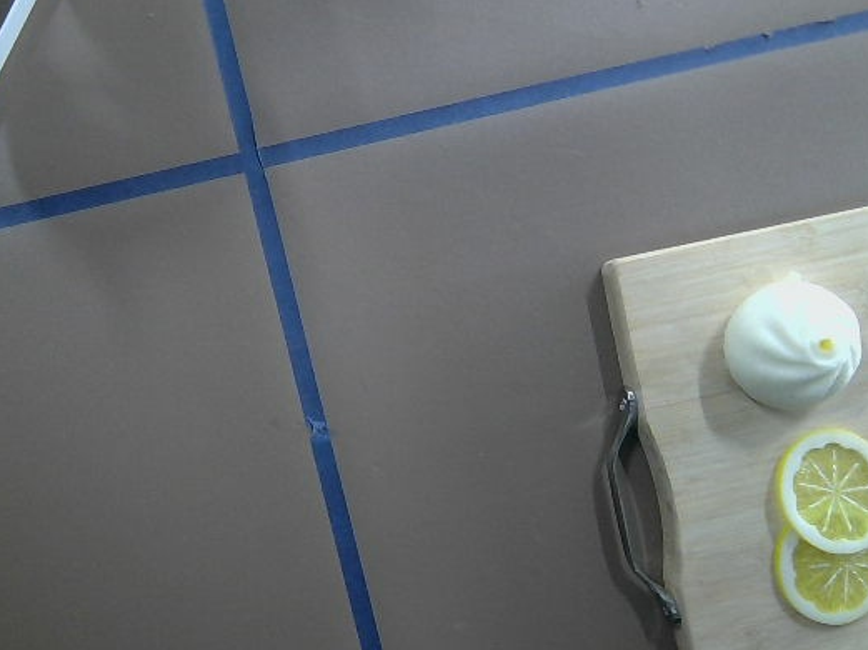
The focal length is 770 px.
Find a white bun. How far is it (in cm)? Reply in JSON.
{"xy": [793, 342], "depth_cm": 34.0}
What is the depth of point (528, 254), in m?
0.385
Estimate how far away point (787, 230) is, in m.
0.375
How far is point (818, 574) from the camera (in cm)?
37.0
